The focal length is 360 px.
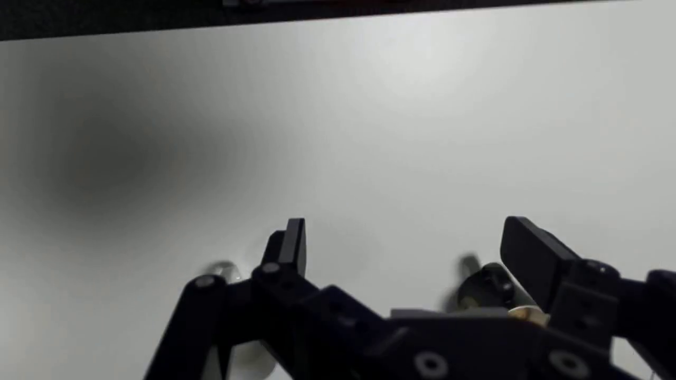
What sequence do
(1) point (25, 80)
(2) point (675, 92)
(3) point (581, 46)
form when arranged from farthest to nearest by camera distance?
(2) point (675, 92)
(3) point (581, 46)
(1) point (25, 80)

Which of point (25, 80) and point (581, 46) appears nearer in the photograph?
point (25, 80)

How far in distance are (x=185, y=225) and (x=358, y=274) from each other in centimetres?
24.2

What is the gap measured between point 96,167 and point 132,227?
0.084 m

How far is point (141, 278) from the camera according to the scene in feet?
1.584

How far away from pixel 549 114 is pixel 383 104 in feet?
0.712

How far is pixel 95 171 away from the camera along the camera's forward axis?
0.432 meters

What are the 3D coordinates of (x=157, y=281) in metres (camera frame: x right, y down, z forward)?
(-0.235, 0.123, 0.486)

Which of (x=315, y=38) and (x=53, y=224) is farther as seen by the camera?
(x=53, y=224)

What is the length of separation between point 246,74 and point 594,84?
0.431 metres

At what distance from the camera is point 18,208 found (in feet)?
1.437

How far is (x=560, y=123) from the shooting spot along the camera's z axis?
0.468 meters

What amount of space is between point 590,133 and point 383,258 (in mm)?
320

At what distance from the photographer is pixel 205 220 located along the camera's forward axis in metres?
0.465

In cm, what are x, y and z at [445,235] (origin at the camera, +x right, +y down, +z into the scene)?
(15.8, 6.4, 50.5)

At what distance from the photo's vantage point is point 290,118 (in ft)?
1.419

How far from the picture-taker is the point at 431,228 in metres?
0.500

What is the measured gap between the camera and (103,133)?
1.375ft

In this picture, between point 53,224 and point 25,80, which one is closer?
point 25,80

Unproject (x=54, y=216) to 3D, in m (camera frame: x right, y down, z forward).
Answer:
(-0.342, 0.033, 0.445)

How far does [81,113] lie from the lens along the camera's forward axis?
1.344ft

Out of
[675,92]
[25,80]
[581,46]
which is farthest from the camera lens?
[675,92]

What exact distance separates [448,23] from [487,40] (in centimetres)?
5.2
